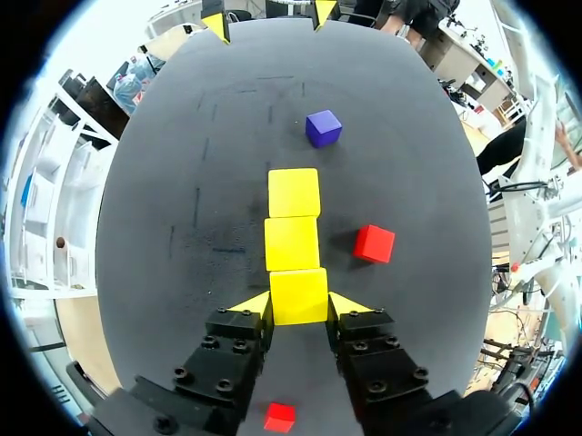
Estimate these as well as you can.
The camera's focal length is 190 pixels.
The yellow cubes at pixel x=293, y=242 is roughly 1.1 inches across.
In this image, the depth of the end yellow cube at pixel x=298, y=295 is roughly 3.9 inches.
